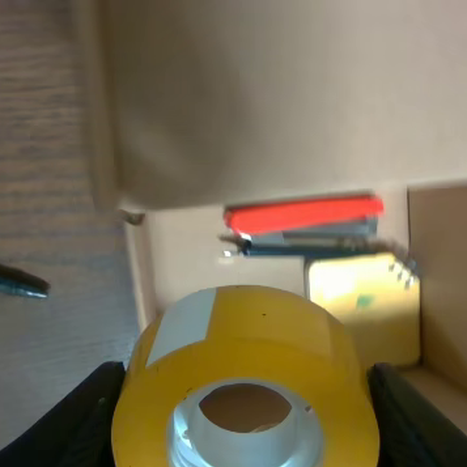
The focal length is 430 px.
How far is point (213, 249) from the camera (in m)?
0.276
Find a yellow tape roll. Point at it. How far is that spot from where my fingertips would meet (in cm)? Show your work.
Where the fingertips would meet: pixel (238, 386), depth ≈ 9.5 cm
Yellow tape roll: pixel (241, 334), depth ≈ 7.3 cm
Ahead = object depth - fingertip depth = 7.3 - 9.5 = -2.2 cm
Right of the fingertips ≈ 0.1 cm
Down from the fingertips ≈ -1.7 cm
Distance = √(ahead² + right² + down²) = √((-2.2)² + 0.1² + (-1.7)²) = 2.8 cm
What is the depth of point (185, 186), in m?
0.170
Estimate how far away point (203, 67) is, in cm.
16.6
